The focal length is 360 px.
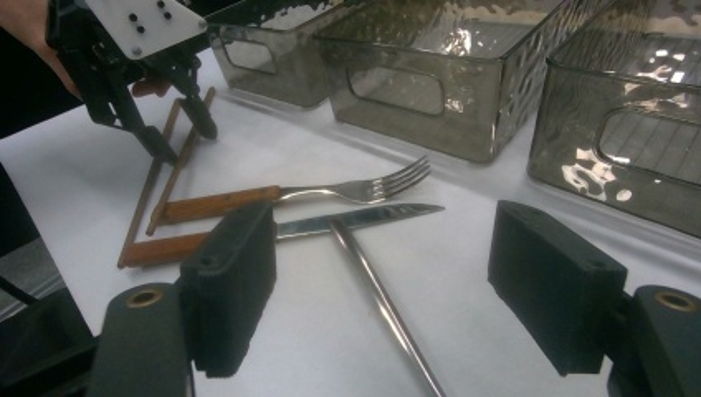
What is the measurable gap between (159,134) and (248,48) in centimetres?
12.4

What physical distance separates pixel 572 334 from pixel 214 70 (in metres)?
0.508

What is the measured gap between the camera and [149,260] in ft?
0.739

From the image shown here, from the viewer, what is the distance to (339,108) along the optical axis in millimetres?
314

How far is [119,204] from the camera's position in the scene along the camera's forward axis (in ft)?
0.962

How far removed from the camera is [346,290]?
197 mm

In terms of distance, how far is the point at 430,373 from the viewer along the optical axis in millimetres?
158

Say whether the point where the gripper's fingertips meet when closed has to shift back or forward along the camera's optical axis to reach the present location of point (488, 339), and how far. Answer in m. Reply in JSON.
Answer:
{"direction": "forward", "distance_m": 0.052}

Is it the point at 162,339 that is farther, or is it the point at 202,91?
the point at 202,91

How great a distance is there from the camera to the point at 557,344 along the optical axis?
0.073 metres

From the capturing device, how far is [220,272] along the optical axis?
0.066m

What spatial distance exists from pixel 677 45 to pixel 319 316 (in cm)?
39.4

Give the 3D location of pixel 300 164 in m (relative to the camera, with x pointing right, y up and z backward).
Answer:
(-0.040, 0.027, -0.290)

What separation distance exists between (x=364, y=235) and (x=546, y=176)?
118 millimetres

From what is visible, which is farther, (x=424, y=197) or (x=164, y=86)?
(x=164, y=86)

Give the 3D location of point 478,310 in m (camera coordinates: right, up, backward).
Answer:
(0.063, -0.055, -0.175)

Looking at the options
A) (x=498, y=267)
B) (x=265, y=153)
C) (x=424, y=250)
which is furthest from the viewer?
(x=265, y=153)

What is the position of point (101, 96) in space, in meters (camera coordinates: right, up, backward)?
(-0.183, 0.075, -0.263)

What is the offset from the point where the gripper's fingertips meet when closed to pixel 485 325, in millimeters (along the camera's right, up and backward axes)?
(55, -53, -58)

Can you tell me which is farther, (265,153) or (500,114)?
(265,153)

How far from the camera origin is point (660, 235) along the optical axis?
0.187m

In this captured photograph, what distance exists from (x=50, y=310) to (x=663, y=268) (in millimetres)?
397

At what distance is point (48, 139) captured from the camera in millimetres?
409

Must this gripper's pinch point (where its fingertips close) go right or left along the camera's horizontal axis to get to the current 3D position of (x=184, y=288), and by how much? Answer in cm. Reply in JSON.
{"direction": "left", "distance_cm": 4.0}

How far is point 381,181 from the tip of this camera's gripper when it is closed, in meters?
0.145

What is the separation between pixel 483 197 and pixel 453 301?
0.079 m

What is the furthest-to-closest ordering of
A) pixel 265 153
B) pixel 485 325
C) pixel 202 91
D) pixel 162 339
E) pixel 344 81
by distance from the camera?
pixel 202 91, pixel 265 153, pixel 344 81, pixel 485 325, pixel 162 339
